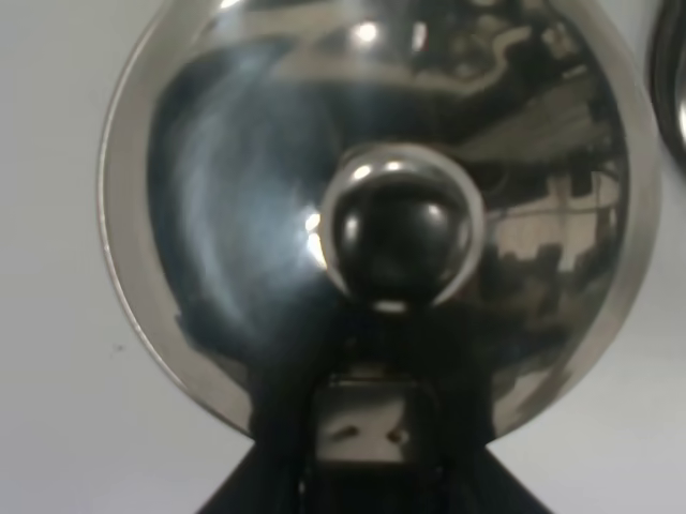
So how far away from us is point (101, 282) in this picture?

0.259 metres

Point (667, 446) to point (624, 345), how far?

0.044 metres

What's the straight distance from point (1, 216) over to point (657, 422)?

0.265 metres

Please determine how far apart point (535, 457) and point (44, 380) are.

0.215 metres

